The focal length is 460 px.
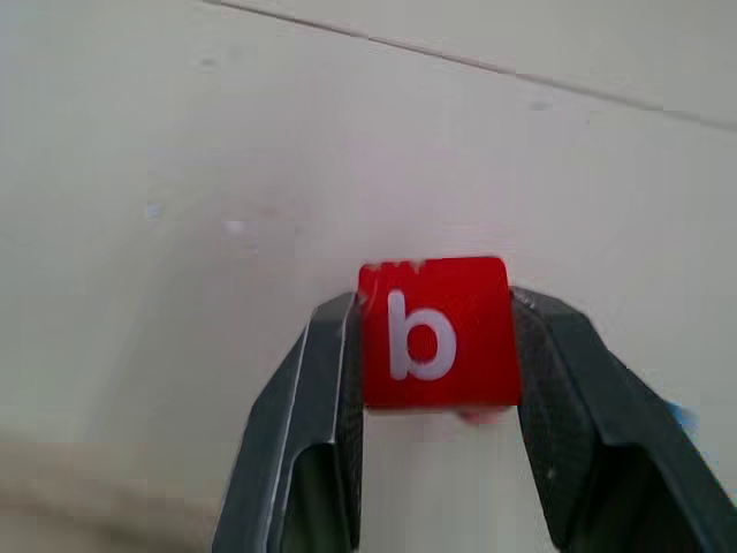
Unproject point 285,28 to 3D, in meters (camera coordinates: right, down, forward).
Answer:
(-0.030, -0.099, 0.180)

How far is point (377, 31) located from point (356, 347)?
15.2 centimetres

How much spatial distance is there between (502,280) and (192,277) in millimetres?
88

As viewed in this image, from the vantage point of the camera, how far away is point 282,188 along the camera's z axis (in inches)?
5.91

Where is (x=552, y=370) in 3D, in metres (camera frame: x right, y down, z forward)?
(0.029, 0.015, 0.069)

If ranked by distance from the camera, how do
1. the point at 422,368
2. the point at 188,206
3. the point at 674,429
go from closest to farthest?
the point at 674,429 < the point at 422,368 < the point at 188,206

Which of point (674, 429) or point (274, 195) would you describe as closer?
point (674, 429)

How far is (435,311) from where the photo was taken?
95 mm

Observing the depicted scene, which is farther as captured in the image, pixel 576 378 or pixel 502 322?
pixel 502 322

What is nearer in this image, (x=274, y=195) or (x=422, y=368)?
(x=422, y=368)

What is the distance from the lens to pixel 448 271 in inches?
3.89

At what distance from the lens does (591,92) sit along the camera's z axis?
0.188 meters

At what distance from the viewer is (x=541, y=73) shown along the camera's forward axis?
187mm

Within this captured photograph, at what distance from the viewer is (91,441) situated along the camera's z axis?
11.0cm

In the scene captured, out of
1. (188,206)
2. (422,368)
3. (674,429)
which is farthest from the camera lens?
(188,206)

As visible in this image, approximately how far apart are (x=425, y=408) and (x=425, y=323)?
0.017 meters

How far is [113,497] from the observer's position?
0.105 metres

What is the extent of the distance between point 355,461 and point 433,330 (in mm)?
34

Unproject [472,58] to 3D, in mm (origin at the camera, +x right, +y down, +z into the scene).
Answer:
(46, -90, 187)

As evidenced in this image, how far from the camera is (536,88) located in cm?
18.4

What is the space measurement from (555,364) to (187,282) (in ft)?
0.338

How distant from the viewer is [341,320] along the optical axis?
3.25 inches
